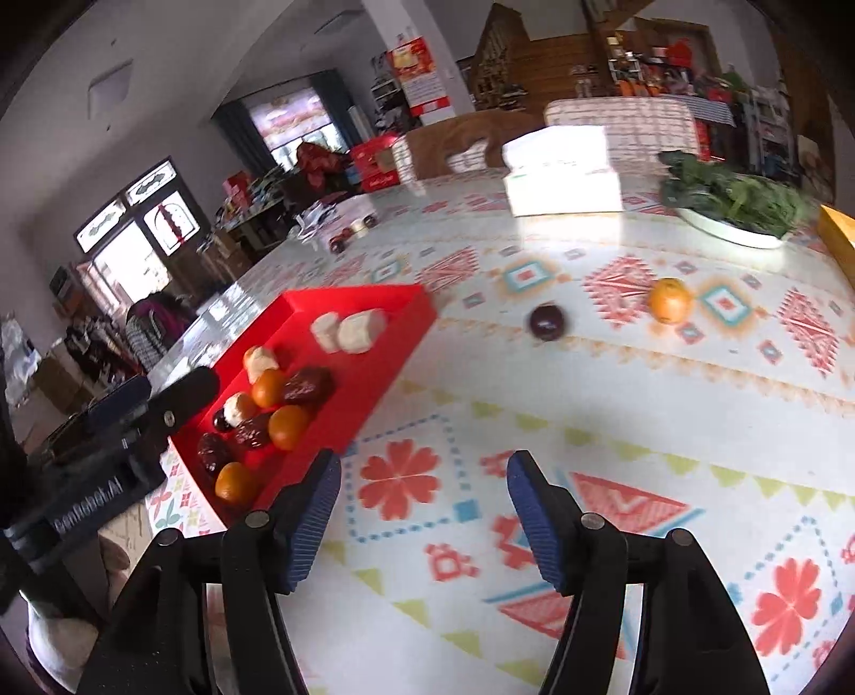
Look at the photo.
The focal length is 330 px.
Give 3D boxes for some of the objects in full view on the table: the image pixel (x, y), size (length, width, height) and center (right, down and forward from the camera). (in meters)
- dark purple fruit: [547, 322]; [0.025, 0.017, 0.022]; [0.082, -0.014, 0.213] m

